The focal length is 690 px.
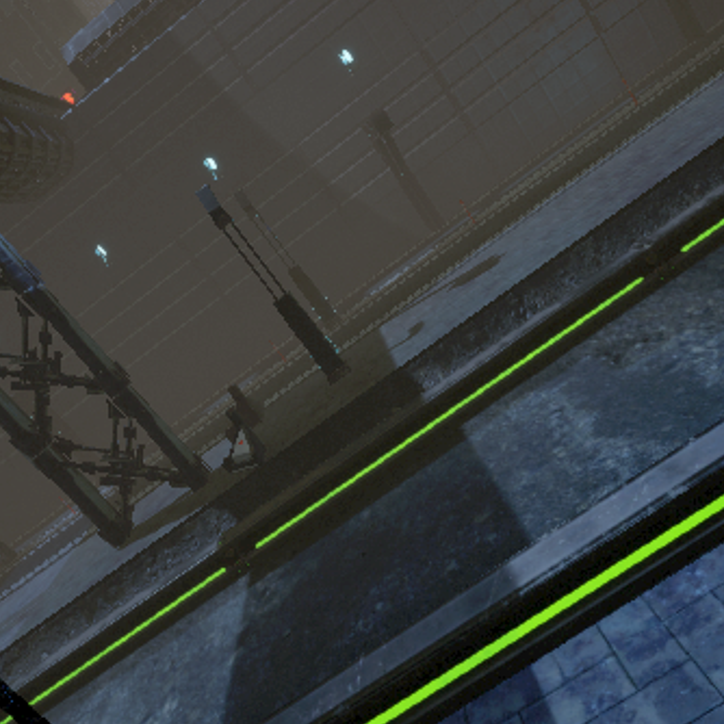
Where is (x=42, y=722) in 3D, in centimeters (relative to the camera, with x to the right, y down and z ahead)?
(-121, 137, 253)

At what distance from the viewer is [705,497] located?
6894mm

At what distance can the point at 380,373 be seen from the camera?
1561 cm

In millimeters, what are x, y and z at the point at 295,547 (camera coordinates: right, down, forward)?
(-1281, 3638, 13237)

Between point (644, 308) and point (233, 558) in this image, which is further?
point (233, 558)

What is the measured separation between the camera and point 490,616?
22.3 feet

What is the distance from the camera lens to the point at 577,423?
34.4 ft

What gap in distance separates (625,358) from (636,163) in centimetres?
778

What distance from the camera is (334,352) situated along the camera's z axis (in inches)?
680

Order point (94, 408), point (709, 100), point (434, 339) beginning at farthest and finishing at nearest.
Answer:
1. point (94, 408)
2. point (709, 100)
3. point (434, 339)

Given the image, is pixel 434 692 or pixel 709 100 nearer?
pixel 434 692

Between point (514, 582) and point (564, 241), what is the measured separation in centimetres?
997

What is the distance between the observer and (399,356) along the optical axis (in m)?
15.8

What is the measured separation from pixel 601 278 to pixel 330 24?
1877 centimetres

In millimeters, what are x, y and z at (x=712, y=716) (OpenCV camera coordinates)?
(2144, 2180, 4092)

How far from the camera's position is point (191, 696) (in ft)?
35.3

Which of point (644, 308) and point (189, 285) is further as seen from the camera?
point (189, 285)

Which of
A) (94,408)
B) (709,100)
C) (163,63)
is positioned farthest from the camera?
(94,408)

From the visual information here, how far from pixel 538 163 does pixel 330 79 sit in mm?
8646

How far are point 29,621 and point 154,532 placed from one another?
13.3ft

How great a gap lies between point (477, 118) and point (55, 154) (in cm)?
1584

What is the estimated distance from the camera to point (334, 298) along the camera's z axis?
29534 millimetres

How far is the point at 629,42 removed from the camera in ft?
91.9
